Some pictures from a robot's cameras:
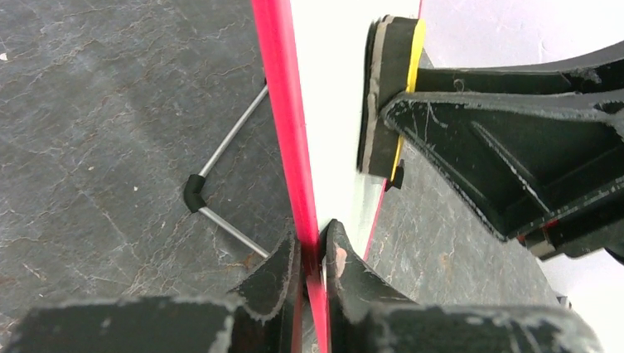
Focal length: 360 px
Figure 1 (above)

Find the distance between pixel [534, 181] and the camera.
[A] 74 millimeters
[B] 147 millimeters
B
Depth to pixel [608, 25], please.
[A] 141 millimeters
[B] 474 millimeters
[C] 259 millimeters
B
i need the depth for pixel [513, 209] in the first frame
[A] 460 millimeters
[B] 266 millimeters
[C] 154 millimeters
C
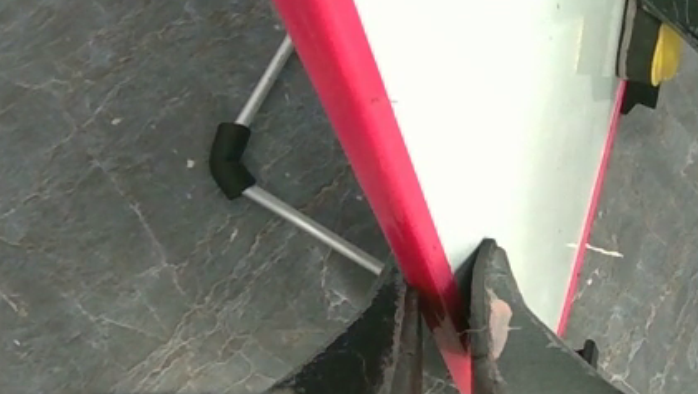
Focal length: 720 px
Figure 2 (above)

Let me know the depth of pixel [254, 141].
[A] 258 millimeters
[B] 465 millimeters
A
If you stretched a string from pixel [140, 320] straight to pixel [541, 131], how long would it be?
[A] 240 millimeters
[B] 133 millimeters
B
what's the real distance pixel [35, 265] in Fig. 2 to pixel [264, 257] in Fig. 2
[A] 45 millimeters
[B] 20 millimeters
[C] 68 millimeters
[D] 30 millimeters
C
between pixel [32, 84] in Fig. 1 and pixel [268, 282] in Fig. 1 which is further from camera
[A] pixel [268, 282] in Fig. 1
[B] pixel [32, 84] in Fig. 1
B
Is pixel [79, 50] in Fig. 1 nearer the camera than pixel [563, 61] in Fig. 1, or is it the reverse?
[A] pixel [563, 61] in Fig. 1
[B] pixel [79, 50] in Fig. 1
A
